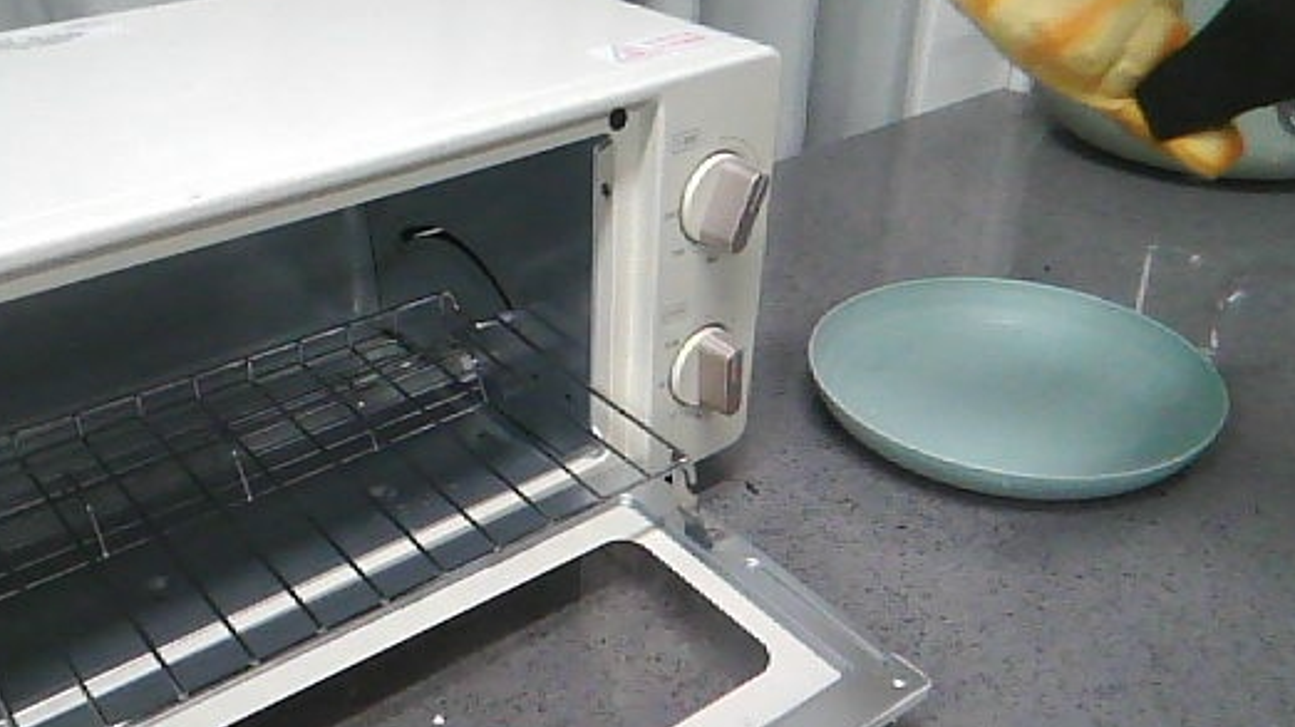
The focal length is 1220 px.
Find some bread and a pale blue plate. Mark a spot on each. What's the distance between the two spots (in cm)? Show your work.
Bread: pixel (1080, 11), depth ~ 42.7 cm
Pale blue plate: pixel (998, 385), depth ~ 63.6 cm
Difference in the image plane ~ 12.1 cm
Depth difference = 63.6 - 42.7 = 20.9 cm
Distance = sqrt(difference in the image plane**2 + depth difference**2) = sqrt(12.1**2 + 20.9**2) = 24.1 cm
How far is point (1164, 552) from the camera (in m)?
0.53
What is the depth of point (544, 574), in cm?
51.5
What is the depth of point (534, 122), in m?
0.39
